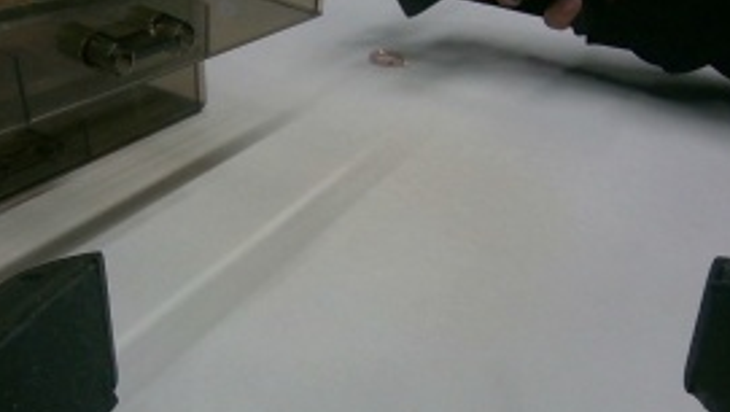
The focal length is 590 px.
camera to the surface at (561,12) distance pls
Roughly 0.429m from the viewpoint.

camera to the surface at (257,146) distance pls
Roughly 0.301m from the viewpoint.

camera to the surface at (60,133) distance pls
Roughly 0.248m from the viewpoint.

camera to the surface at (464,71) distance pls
Roughly 0.434m from the viewpoint.

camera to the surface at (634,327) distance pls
Roughly 0.218m from the viewpoint.

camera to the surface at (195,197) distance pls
Roughly 0.255m from the viewpoint.

